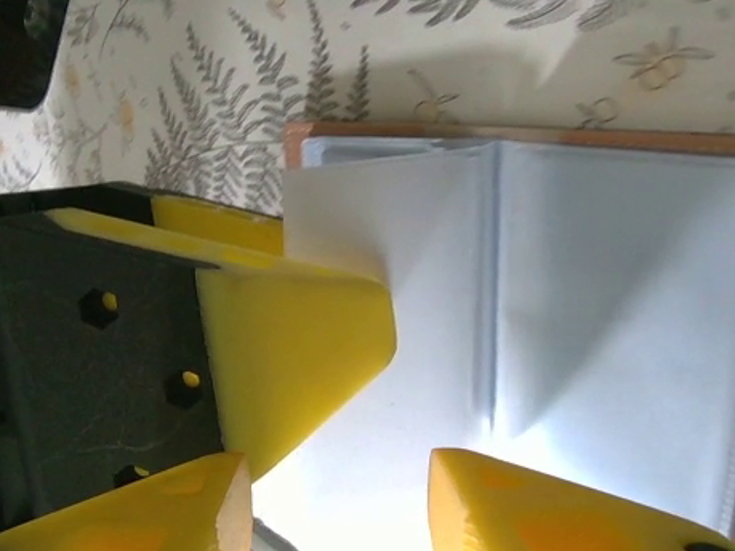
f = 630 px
In the real scene, the point at x=26, y=72 and the point at x=666, y=21 are separated by 0.141 metres, point to point.
In the real scene, the card holder @ x=618, y=292 and the point at x=473, y=418 are separated by 0.065 metres, point to point.
In the real scene, the point at x=409, y=52 and the point at x=474, y=322 are separated by 0.081 metres, point to point.
In the real scene, the point at x=36, y=300 and the point at x=120, y=56 are separated by 0.235 metres, point to point.
In this image, the depth of the card holder @ x=618, y=292 is roughly 0.149 metres.
